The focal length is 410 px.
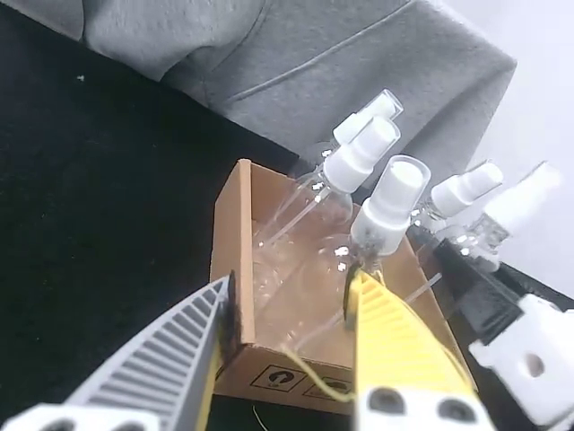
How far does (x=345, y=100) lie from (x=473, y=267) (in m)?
0.226

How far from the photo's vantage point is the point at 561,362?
0.158 meters

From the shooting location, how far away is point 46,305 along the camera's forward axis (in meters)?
0.208

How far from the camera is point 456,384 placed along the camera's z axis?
8.3 centimetres

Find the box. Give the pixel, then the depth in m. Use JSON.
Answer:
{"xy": [230, 224], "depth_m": 0.249}

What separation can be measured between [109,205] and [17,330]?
0.101m

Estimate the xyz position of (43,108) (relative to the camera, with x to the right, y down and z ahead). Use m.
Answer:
(-0.175, -0.077, 0.305)

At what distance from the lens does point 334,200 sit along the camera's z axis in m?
0.227

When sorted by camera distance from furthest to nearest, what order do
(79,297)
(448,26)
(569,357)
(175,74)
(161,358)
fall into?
1. (175,74)
2. (448,26)
3. (79,297)
4. (569,357)
5. (161,358)

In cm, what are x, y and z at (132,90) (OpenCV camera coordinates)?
(-13.5, -11.3, 38.0)

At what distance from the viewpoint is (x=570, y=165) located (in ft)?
2.999

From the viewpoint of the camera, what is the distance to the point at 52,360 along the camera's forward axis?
0.631 feet

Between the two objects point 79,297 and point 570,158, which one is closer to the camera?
point 79,297

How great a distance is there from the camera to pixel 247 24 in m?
0.356

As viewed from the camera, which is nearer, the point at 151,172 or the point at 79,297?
the point at 79,297

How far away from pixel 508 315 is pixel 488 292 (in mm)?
16

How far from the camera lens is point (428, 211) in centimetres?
26.6

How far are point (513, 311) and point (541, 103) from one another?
1.098 metres
